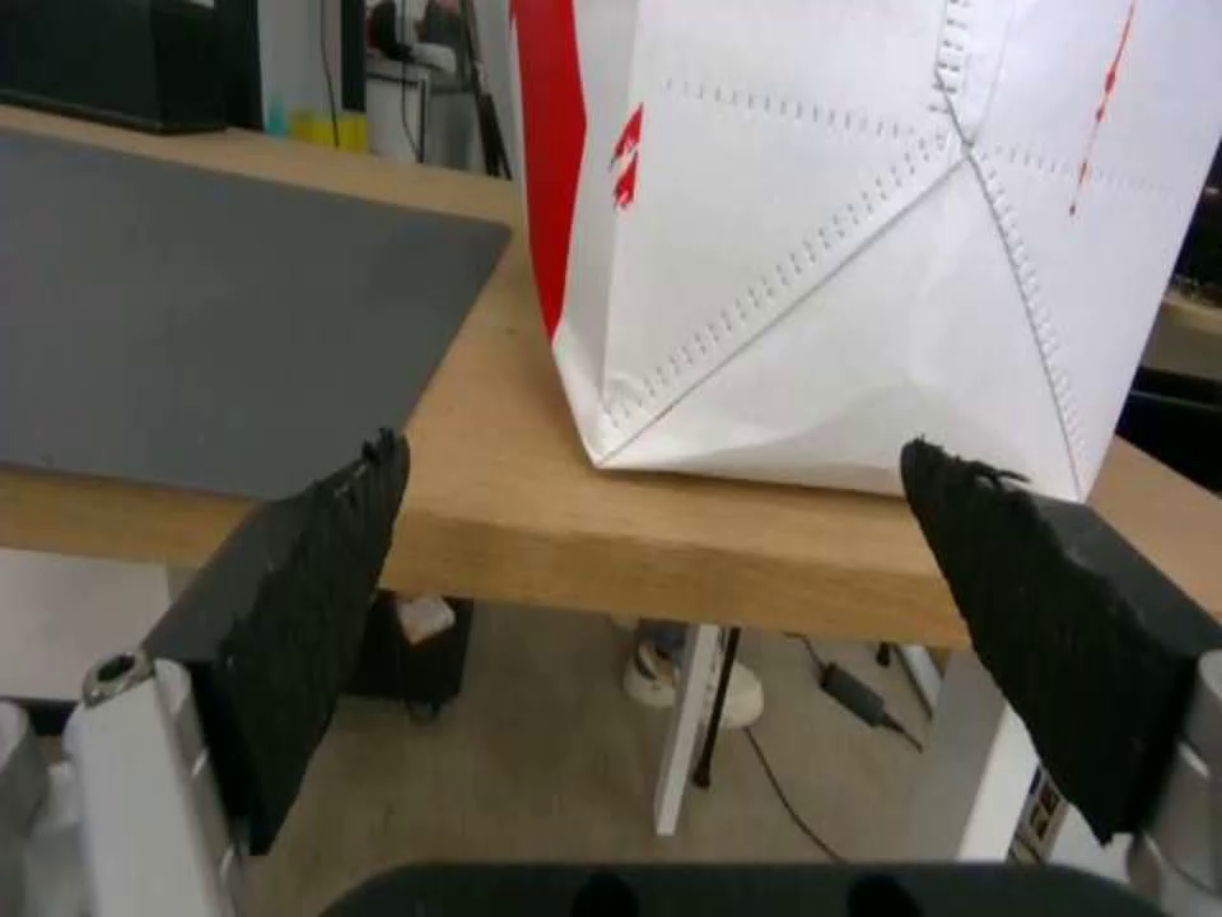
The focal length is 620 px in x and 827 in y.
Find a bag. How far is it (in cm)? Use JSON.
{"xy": [838, 231], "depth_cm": 18.9}
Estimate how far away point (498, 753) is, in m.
1.118
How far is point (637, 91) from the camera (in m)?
0.182
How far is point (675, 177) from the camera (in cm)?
18.7
